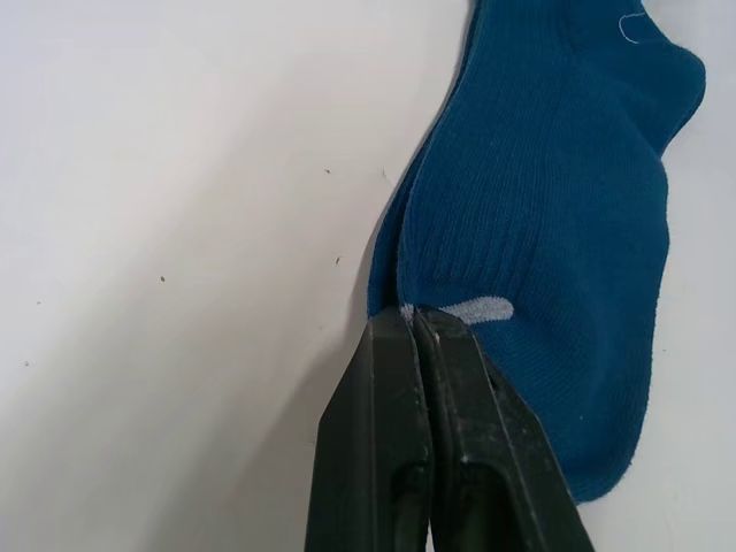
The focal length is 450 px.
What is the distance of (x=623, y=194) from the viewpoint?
5.24 inches

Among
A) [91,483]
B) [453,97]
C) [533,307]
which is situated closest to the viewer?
[91,483]

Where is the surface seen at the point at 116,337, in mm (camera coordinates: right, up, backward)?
(-55, -14, -101)

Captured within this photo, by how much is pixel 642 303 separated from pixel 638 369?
0.063 ft

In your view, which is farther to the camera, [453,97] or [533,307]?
[453,97]

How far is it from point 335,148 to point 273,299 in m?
0.049

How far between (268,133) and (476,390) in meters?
0.096

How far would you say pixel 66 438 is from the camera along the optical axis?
9.1 centimetres

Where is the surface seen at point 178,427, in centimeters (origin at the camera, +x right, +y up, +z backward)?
(-3.9, -3.2, -9.6)

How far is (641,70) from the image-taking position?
0.158 meters

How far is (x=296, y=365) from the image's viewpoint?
0.105 metres

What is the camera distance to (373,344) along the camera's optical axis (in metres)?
0.076

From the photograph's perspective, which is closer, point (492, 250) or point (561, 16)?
point (492, 250)

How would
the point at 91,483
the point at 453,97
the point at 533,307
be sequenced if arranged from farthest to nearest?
the point at 453,97
the point at 533,307
the point at 91,483

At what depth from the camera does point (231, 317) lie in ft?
0.351

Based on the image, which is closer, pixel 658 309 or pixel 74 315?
pixel 74 315

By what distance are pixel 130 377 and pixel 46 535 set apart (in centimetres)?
3.1

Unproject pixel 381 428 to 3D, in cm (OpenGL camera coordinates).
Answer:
(0.2, -2.0, -6.0)

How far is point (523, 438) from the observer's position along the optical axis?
6.1cm

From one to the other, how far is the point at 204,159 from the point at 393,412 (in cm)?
9.2

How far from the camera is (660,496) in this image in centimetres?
10.8

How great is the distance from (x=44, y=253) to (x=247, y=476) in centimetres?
7.0

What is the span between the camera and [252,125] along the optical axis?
0.130 metres
